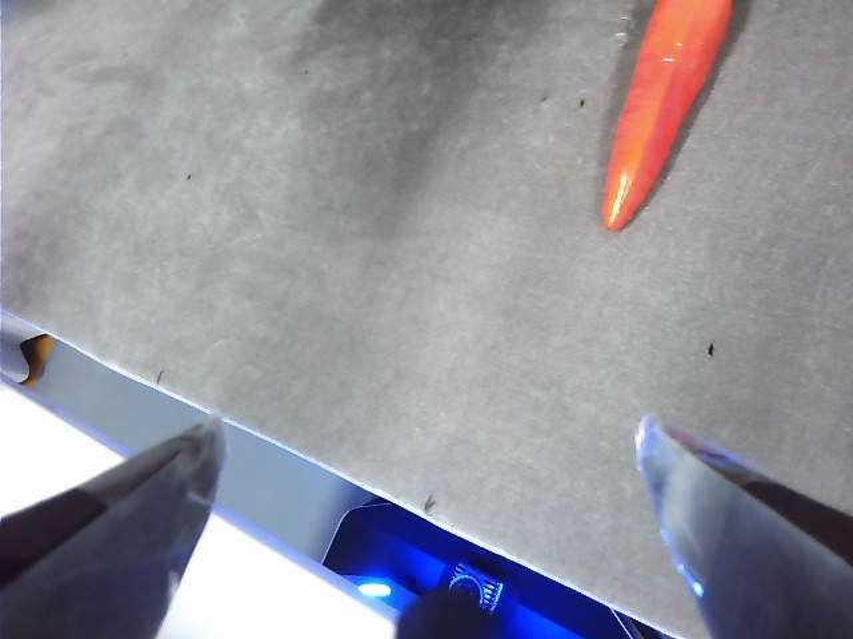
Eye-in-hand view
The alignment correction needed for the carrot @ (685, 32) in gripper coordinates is 13 centimetres to the right and 10 centimetres up.
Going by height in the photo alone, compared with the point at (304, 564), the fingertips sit higher.
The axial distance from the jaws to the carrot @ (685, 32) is 23 centimetres.
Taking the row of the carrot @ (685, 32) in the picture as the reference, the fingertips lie below it.
